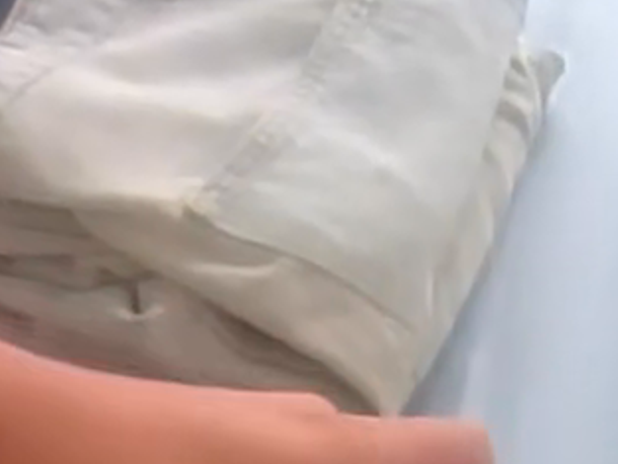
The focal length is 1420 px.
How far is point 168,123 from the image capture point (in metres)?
0.572

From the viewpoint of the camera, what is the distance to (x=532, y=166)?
0.677m

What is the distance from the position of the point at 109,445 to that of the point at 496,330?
0.931 ft

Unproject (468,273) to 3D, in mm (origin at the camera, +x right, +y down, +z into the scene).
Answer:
(69, 18, 615)

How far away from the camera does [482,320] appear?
0.619 m

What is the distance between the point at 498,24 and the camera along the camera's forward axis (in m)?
0.660

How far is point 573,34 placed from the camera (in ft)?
2.499

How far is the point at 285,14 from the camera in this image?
635mm

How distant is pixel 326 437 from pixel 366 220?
0.180 m

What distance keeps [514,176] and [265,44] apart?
133mm

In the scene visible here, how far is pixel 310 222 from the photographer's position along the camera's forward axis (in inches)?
21.73

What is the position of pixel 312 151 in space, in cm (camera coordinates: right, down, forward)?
(0.2, -3.3, 57.1)

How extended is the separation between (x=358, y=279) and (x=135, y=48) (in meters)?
0.151

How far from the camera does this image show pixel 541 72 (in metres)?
0.695

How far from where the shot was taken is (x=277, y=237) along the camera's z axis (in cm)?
54.6

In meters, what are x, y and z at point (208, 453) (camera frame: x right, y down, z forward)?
(-0.026, 0.057, 0.375)

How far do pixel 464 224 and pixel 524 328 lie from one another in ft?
0.190

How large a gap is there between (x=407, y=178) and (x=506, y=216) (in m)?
0.095
